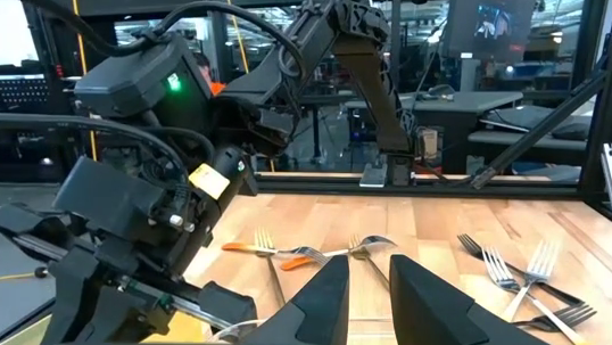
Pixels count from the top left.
right of the claw: the orange handle at 290,264?
[1] No
[2] Yes
Answer: 1
How far in the gripper's pointing direction does the orange handle at 290,264 lie beyond the fingertips?
[1] 20.2 centimeters
[2] 33.7 centimeters
[3] 56.2 centimeters
Answer: 2
